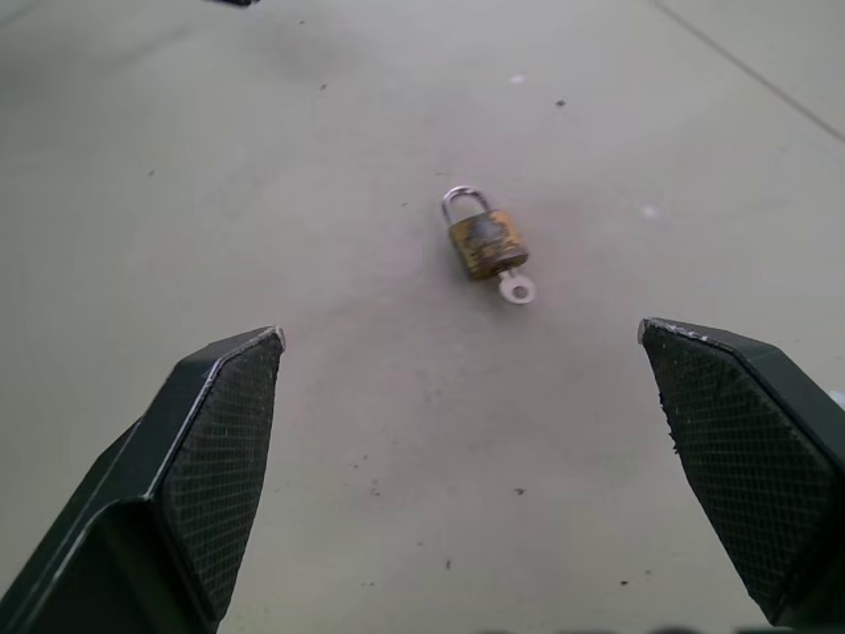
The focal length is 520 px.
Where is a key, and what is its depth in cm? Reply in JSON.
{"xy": [515, 285], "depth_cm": 19.7}
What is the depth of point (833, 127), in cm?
23.7
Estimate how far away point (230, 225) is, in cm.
22.7
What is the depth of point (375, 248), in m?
0.22
